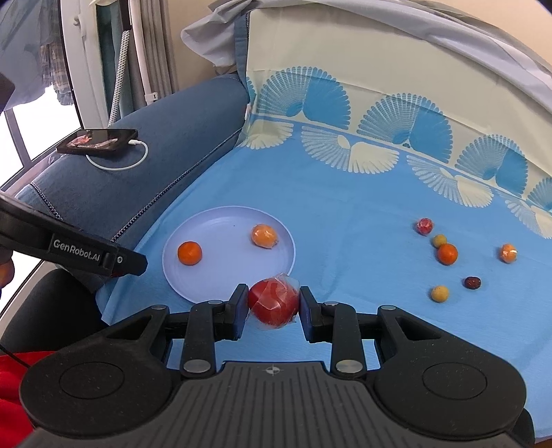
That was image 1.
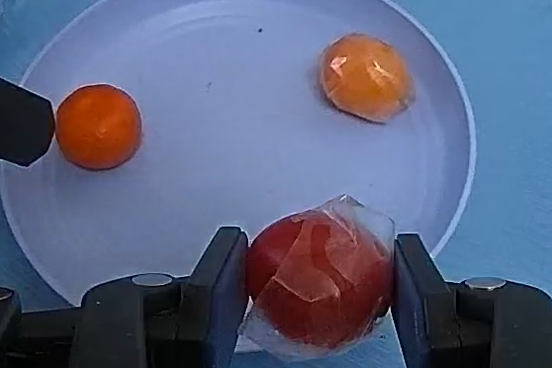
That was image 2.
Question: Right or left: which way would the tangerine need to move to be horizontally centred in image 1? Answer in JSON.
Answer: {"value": "left"}

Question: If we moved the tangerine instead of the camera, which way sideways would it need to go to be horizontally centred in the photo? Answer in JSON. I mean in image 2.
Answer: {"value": "right"}

